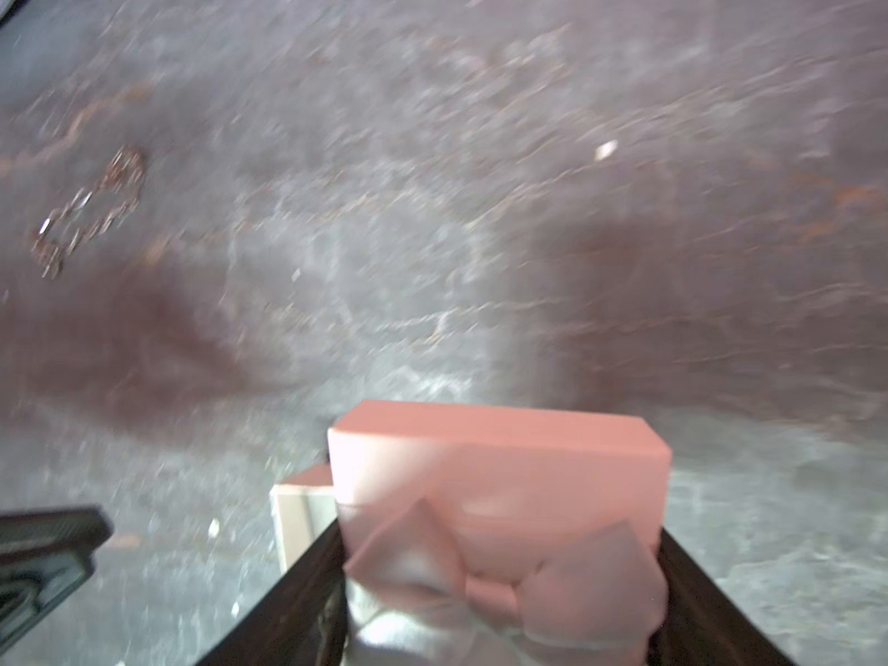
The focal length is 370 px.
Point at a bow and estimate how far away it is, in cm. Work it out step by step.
Pixel: (591, 600)
Endpoints: (347, 562), (666, 595)
Apparent size = √((666 − 347)² + (595 − 562)²) = 321 px
Real size ≈ 6.3 cm
Depth = focal length × real size / apparent size = 370 × 6.3 / 321 = 7.3 cm
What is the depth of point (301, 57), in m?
0.210
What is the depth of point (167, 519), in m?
0.227
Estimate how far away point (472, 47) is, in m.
0.185
